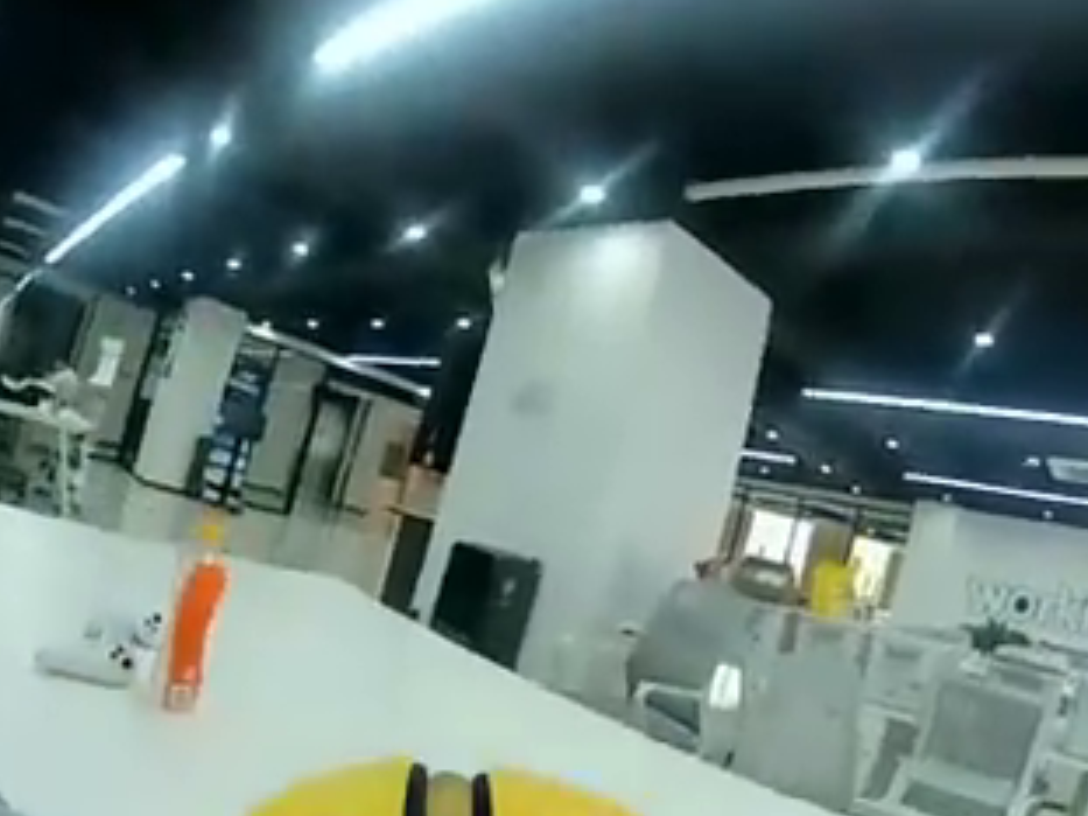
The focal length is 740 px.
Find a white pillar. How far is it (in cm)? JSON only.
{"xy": [603, 439], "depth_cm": 317.3}
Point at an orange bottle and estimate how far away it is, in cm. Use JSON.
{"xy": [197, 600], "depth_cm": 80.4}
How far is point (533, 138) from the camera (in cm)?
330.7
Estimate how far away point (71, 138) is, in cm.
435.7
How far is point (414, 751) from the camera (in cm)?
90.6
